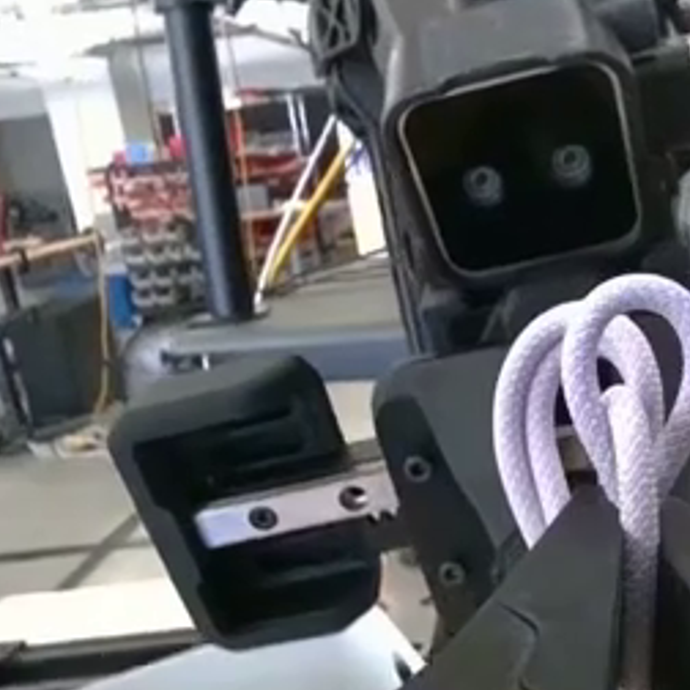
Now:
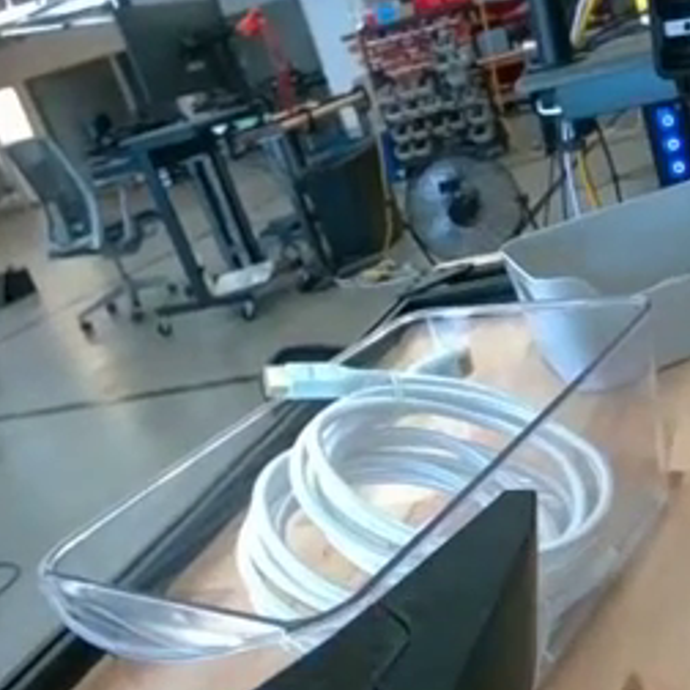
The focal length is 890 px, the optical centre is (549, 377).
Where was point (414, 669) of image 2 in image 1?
on the gripper
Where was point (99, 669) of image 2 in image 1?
out of view
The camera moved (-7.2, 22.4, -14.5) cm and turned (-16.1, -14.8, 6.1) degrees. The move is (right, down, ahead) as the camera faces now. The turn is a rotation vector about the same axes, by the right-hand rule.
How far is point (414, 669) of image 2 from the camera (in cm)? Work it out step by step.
Same point in image 1: it moves with the camera, so can't triangulate
Depth by eye ≈ 6.5 cm
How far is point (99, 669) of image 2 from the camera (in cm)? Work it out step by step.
Same point in image 1: out of view, so can't triangulate
Depth by eye ≈ 38.4 cm
